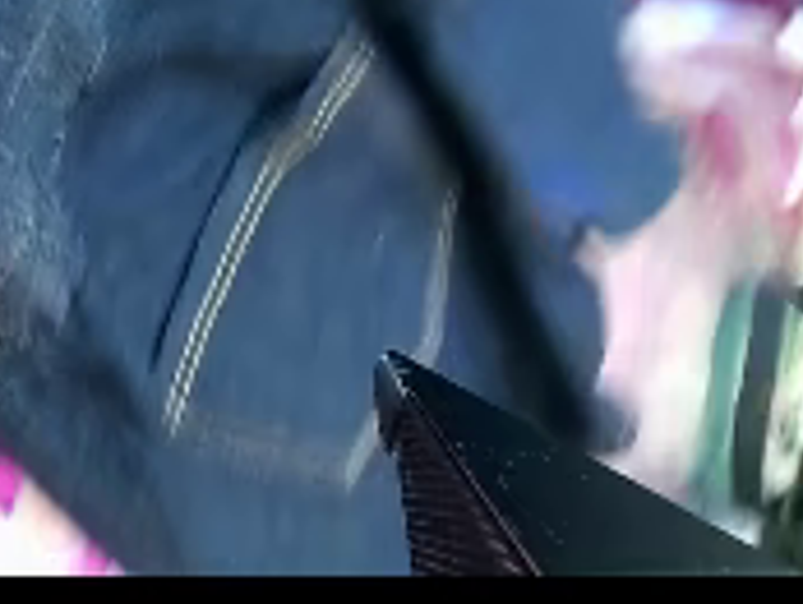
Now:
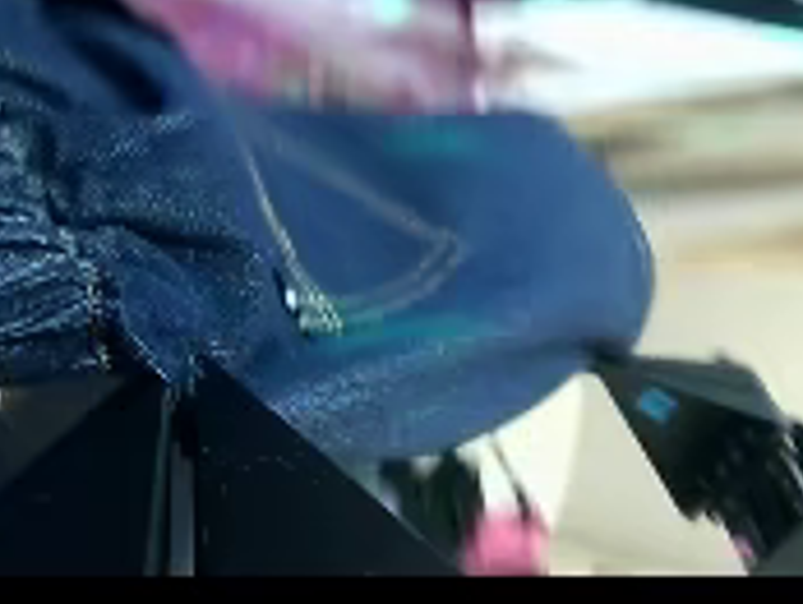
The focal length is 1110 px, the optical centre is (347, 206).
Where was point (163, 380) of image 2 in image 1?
on the gripper
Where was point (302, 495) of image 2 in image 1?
on the gripper
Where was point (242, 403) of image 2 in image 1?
on the gripper
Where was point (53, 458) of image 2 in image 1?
on the gripper
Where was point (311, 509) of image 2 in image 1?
on the gripper
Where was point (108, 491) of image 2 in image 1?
on the gripper
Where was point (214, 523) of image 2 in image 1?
on the gripper
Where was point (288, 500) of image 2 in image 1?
on the gripper
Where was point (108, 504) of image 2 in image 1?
on the gripper
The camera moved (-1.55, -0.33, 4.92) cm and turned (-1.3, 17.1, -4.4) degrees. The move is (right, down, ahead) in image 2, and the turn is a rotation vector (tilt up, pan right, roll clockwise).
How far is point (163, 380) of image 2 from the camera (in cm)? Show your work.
Match in image 1: it moves with the camera, so can't triangulate
Depth ≈ 14.8 cm
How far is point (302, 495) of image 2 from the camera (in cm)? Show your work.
Match in image 1: it moves with the camera, so can't triangulate
Depth ≈ 11.4 cm
